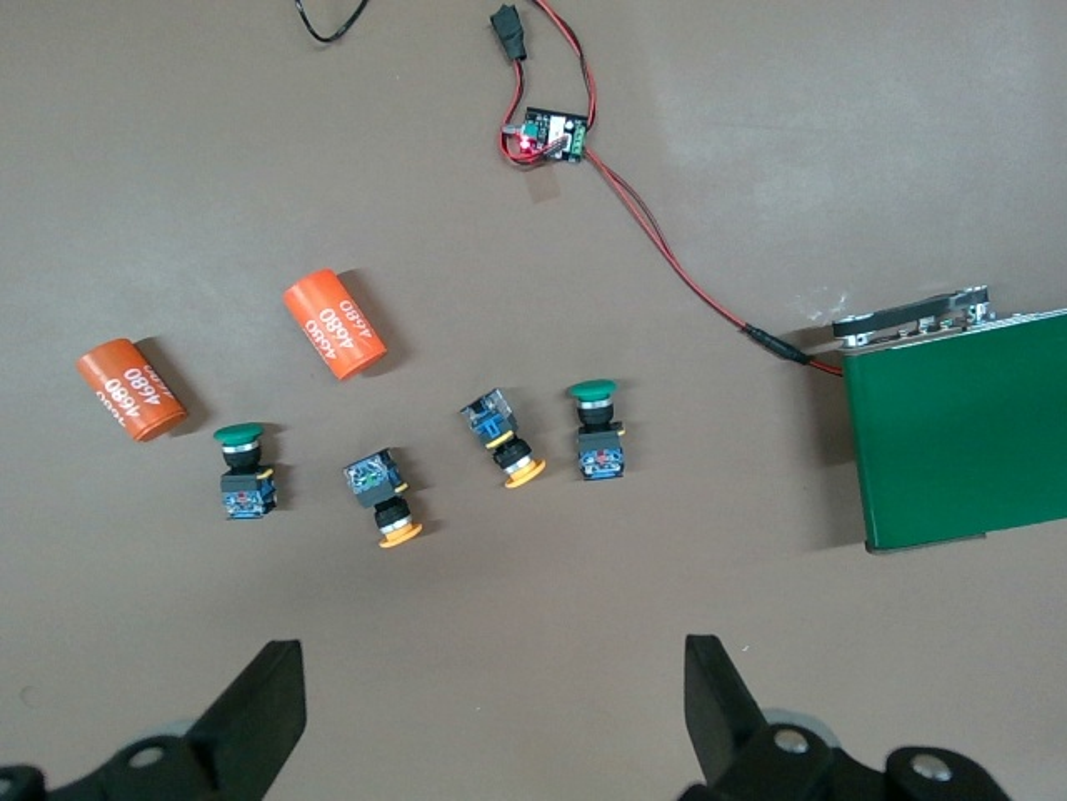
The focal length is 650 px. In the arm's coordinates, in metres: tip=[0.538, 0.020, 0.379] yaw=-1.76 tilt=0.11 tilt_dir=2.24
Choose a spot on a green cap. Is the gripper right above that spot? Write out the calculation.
Green cap: pixel (594, 391)
Where the gripper would land: (560, 401)
Gap right in the image: about 0.029 m
Gap up in the image: about 0.014 m
Image right, in the arm's axes = (cos(yaw), sin(yaw)) = (cos(-1.76), sin(-1.76)) = (-0.188, -0.982)
Image up, in the arm's axes = (-sin(yaw), cos(yaw)) = (0.982, -0.188)
Move = gap right * image right + gap up * image up = 0.029 * (-0.188, -0.982) + 0.014 * (0.982, -0.188) = (0.008, -0.031) m
Goal = tip + move = (0.538, 0.020) + (0.008, -0.031) = (0.546, -0.011) m
Distance to move = sqrt(0.008^2 + (-0.031)^2) = 0.032 m
Lined up (within 0.02 m)? 0.032 >= 0.02, so no
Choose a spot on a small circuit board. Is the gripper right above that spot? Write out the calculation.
Small circuit board: pixel (557, 132)
Where the gripper would land: (560, 401)
Gap right in the image: about 0.002 m
Gap up in the image: about 0.214 m
Image right, in the arm's axes = (cos(yaw), sin(yaw)) = (cos(-1.76), sin(-1.76)) = (-0.188, -0.982)
Image up, in the arm's axes = (-sin(yaw), cos(yaw)) = (0.982, -0.188)
Move = gap right * image right + gap up * image up = 0.002 * (-0.188, -0.982) + 0.214 * (0.982, -0.188) = (0.210, -0.042) m
Goal = tip + move = (0.538, 0.020) + (0.210, -0.042) = (0.748, -0.022) m
Distance to move = sqrt(0.210^2 + (-0.042)^2) = 0.214 m
Lined up (within 0.02 m)? 0.214 >= 0.02, so no
